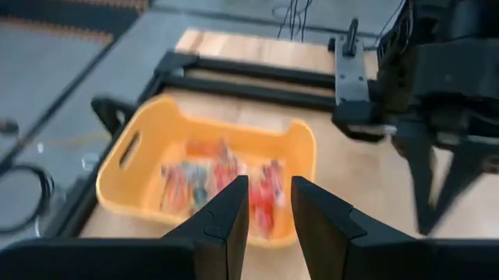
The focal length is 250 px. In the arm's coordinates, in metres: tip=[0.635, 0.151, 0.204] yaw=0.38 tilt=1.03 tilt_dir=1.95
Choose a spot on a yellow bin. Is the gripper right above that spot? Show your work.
Yellow bin: pixel (157, 133)
Where the gripper would land: (263, 279)
Error right in the picture ≈ -0.129 m
Error up in the picture ≈ 0.154 m
Picture right, in the arm's axes = (cos(yaw), sin(yaw)) = (cos(0.38), sin(0.38)) = (0.929, 0.371)
Picture up, in the arm's axes = (-sin(yaw), cos(yaw)) = (-0.371, 0.929)
Move = error right * picture right + error up * picture up = -0.129 * (0.929, 0.371) + 0.154 * (-0.371, 0.929) = (-0.177, 0.095) m
Target = tip + move = (0.635, 0.151) + (-0.177, 0.095) = (0.458, 0.246) m
Length of the move = sqrt((-0.177)^2 + 0.095^2) = 0.201 m
Lined up (within 0.02 m)? 0.201 >= 0.02, so no
